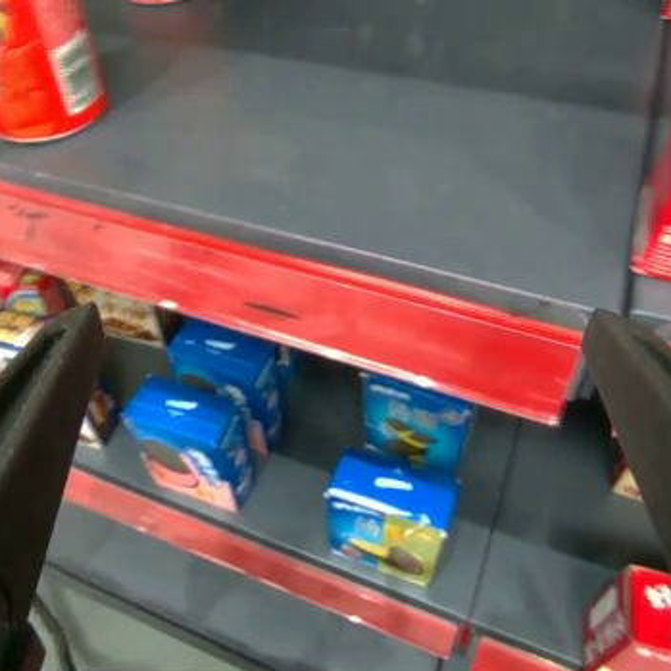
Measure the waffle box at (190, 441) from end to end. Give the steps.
Real span ≈ 12.6 cm
Endpoints: (125, 420), (251, 462)
Span in pixels = √((251 - 125)² + (462 - 420)²) = 133 px
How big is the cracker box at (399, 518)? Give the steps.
Real span ≈ 9.9 cm
Endpoints: (325, 495), (446, 533)
Span in pixels = √((446 - 325)² + (533 - 495)²) = 127 px
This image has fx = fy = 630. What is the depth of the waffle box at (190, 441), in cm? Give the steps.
Distance = focal length × real span / span in pixels = 630 × 12.6 / 133 = 59.7 cm
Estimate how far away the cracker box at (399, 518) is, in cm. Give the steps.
Distance = focal length × real span / span in pixels = 630 × 9.9 / 127 = 49.1 cm
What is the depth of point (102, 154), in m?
0.32
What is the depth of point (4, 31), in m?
0.28
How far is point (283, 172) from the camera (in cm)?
30.2
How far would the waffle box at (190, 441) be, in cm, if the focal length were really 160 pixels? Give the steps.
Distance = focal length × real span / span in pixels = 160 × 12.6 / 133 = 15.2 cm
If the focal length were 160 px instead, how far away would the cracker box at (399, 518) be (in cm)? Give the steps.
Distance = focal length × real span / span in pixels = 160 × 9.9 / 127 = 12.5 cm
